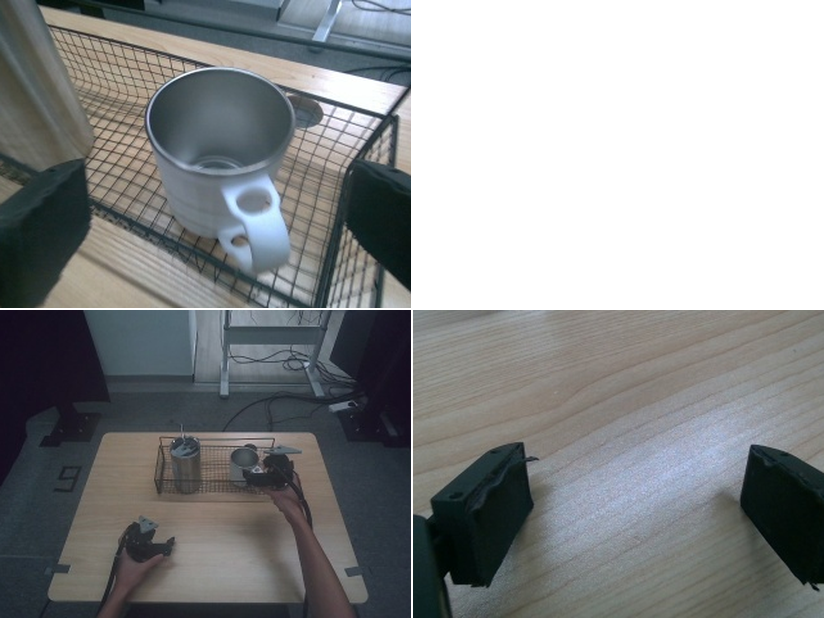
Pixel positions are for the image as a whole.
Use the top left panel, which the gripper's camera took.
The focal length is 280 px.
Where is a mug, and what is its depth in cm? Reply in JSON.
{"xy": [203, 186], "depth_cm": 14.6}
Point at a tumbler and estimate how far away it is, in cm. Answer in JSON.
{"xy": [4, 77], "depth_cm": 18.5}
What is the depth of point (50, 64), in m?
0.209
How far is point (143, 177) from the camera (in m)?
0.260
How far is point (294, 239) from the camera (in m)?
0.217
